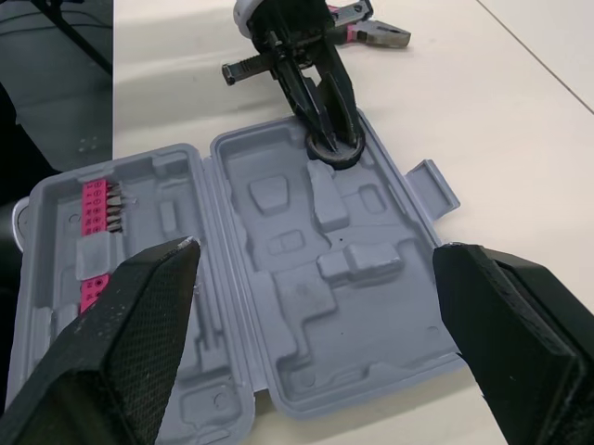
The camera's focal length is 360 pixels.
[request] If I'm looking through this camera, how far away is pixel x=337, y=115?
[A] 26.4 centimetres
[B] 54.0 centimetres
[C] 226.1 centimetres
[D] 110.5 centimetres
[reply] A
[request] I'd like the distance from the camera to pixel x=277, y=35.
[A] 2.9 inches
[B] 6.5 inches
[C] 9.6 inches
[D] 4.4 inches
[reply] C
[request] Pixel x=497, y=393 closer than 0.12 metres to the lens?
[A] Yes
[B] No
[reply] A
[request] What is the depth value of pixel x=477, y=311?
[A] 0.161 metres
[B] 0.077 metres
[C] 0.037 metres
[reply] B
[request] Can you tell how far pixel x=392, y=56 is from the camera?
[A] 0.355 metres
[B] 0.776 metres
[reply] A
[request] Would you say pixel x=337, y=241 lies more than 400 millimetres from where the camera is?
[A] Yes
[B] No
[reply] B
